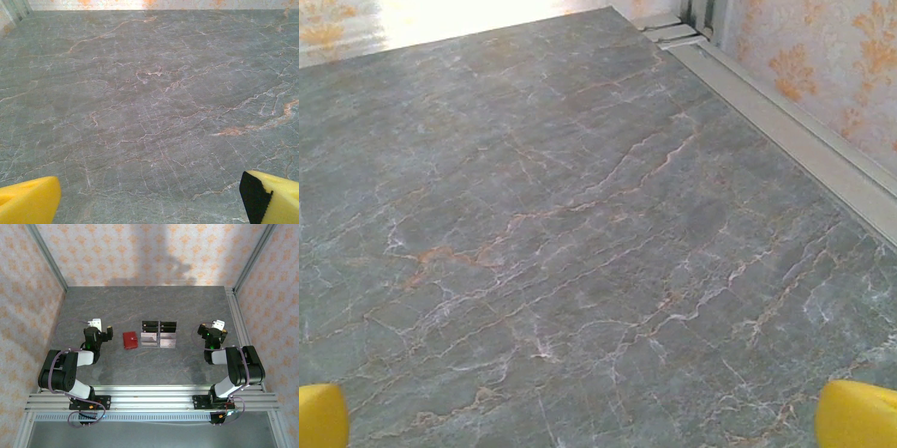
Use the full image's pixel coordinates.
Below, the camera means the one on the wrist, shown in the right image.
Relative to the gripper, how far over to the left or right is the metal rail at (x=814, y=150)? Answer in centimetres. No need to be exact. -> Right by 15cm
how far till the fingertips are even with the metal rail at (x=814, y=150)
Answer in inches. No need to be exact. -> 9in
